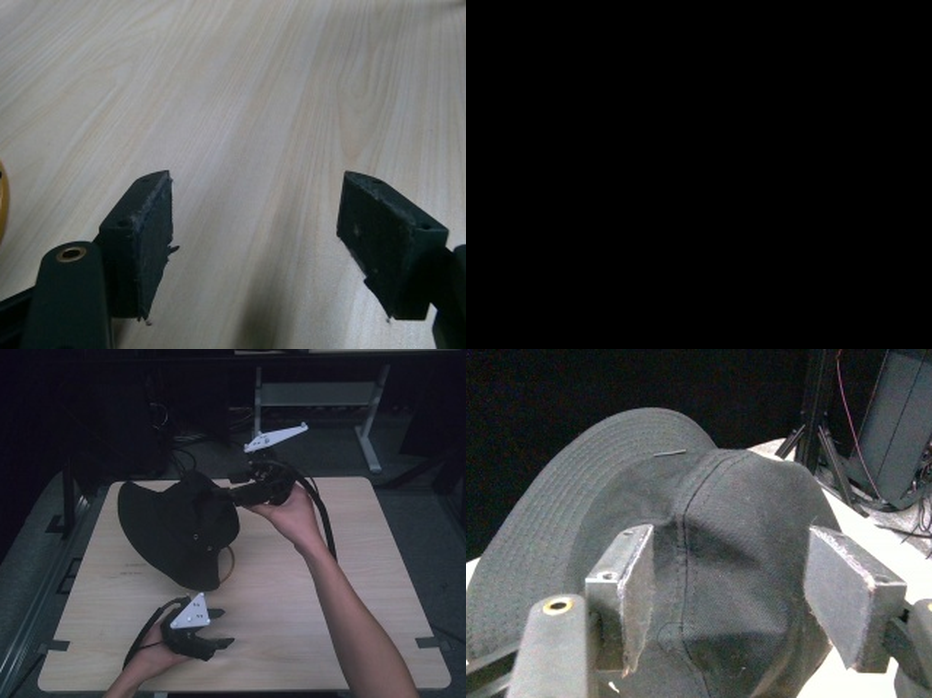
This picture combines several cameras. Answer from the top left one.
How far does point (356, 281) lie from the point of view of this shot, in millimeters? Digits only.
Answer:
141
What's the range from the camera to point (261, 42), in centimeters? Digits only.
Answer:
23.9
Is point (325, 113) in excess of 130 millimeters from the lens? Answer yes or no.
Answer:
Yes
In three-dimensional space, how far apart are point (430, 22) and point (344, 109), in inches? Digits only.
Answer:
5.0
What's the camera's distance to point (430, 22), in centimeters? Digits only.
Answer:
24.9
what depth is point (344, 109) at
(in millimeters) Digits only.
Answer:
199
